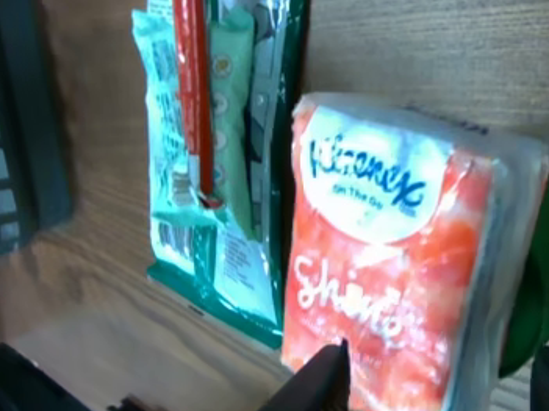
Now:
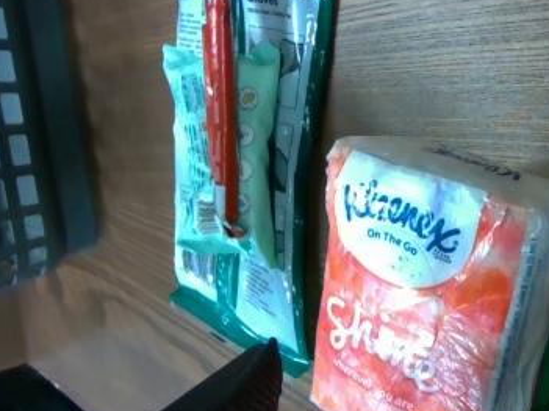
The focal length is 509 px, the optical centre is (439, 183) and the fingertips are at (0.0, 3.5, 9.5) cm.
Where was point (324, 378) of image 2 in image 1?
[294, 340]
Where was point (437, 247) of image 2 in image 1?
[402, 201]
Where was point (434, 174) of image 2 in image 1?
[399, 127]
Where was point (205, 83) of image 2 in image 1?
[177, 50]
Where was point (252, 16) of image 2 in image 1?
out of view
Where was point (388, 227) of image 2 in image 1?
[354, 182]
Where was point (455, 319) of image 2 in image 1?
[421, 273]
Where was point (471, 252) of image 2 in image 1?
[437, 205]
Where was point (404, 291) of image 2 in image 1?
[370, 247]
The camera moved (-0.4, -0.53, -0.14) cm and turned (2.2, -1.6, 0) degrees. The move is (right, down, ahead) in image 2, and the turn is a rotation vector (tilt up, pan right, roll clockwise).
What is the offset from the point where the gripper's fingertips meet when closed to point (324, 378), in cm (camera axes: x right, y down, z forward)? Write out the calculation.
In image 1: (294, 340)
Lens distortion: small
Corrected for the turn = (294, 340) rotated by (-2.2, 1.6, 0) degrees = (308, 360)
Shift in y = 360 − 378 = -18 px
Pixels from centre = 360 − 183 = 177 px
Depth = (focal length × move down − pixels from centre × move ahead) ÷ shift = (509 × (-0.53) − 177 × (-0.14)) ÷ (-18) = (-269.77 − (-24.78)) ÷ (-18) = -244.99 ÷ (-18) = 13.6 cm
Right of the camera = (x − centre x) × depth ÷ focal length = (324 − 439) × 13.6 ÷ 509 = -3.1 cm
Down from the camera = (y − centre y) × depth ÷ focal length = (378 − 183) × 13.6 ÷ 509 = 5.2 cm
Offset = (right, down, depth) − fingertips = (-3.1, 5.2, 13.6) − (0.0, 3.5, 9.5) = (-3.1, 1.7, 4.1) cm
Between the fingers? no
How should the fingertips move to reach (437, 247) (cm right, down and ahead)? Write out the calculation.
In image 1: (402, 201)
Lens distortion: small
Corrected for the turn = (402, 201) rotated by (-2.2, 1.6, 0) degrees = (416, 221)
Shift in y = 221 − 247 = -26 px
Pixels from centre = 221 − 183 = 38 px
Depth = (focal length × move down − pixels from centre × move ahead) ÷ shift = (509 × (-0.53) − 38 × (-0.14)) ÷ (-26) = (-269.77 − (-5.32)) ÷ (-26) = -264.45 ÷ (-26) = 10.2 cm
Right of the camera = (x − centre x) × depth ÷ focal length = (437 − 439) × 10.2 ÷ 509 = 0.0 cm
Down from the camera = (y − centre y) × depth ÷ focal length = (247 − 183) × 10.2 ÷ 509 = 1.3 cm
Offset = (right, down, depth) − fingertips = (0.0, 1.3, 10.2) − (0.0, 3.5, 9.5) = (0.0, -2.2, 0.7) cm
Between the fingers? no
